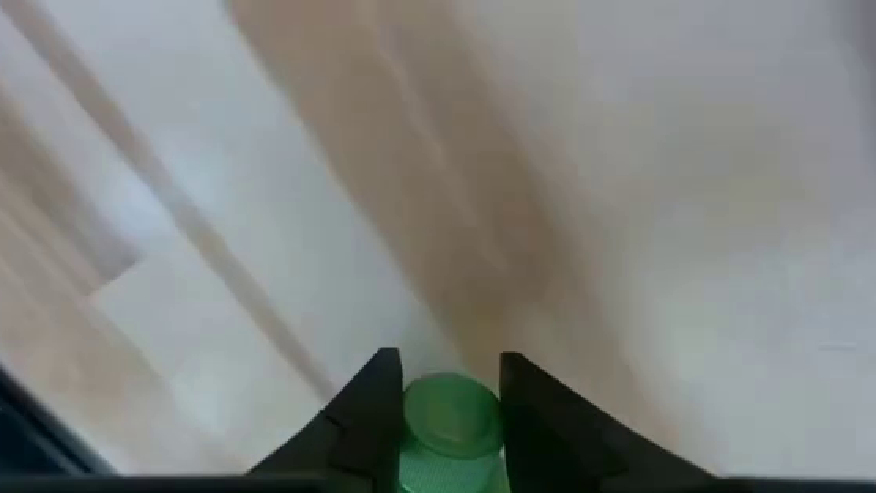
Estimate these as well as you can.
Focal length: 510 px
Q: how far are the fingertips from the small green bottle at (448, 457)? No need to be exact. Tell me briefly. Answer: 23 millimetres away.
